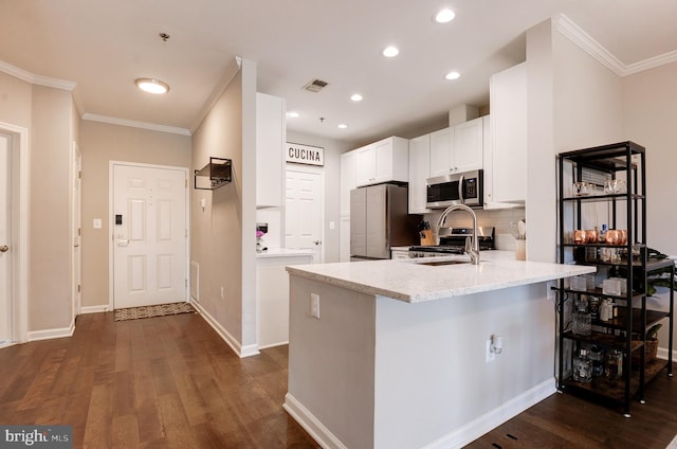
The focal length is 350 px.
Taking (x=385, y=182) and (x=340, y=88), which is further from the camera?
(x=385, y=182)

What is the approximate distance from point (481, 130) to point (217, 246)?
10.4 feet

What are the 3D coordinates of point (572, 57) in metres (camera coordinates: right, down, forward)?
(1.74, -1.24, 2.58)

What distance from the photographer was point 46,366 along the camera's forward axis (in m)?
2.77

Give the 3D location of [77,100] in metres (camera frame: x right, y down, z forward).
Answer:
(-2.93, -1.40, 3.91)

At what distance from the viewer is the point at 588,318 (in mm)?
2369

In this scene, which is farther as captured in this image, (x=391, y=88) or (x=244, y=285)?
(x=391, y=88)

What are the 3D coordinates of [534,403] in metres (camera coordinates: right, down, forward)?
(1.25, 1.14, 2.21)

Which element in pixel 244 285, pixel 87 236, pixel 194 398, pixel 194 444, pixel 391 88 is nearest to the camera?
pixel 194 444

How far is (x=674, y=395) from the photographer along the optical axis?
7.63 feet

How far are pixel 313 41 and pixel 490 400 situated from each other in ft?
9.06

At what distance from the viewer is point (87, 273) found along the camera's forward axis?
454 cm

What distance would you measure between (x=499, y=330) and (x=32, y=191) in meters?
4.30

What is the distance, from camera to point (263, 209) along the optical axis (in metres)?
4.00

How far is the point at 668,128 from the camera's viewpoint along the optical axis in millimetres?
2971

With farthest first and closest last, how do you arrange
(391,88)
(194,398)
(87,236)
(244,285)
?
1. (87,236)
2. (391,88)
3. (244,285)
4. (194,398)

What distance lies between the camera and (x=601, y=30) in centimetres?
254

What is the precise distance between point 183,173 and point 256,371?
137 inches

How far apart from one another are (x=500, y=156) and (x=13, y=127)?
173 inches

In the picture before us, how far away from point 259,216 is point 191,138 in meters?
2.01

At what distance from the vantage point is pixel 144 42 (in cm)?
274

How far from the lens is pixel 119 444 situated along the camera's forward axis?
1782 millimetres

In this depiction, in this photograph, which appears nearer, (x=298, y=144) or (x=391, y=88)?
(x=391, y=88)
